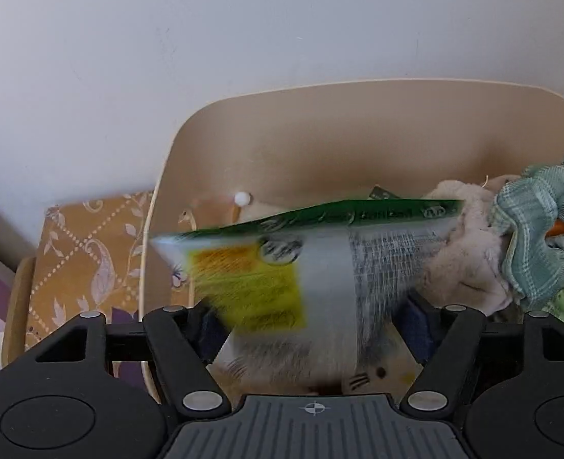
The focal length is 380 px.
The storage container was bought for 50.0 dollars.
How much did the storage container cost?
50.0 dollars
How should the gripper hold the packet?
Gently, without crushing or tearing it.
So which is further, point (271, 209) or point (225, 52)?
Point (271, 209)
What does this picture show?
A black gripper is at a shiny plastic packet over a beige bin that holds soft, plush-looking items.
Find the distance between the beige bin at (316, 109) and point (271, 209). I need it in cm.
9.8 cm
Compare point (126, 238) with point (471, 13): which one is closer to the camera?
Point (471, 13)
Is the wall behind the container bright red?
No, the wall is a pale whitish grey.
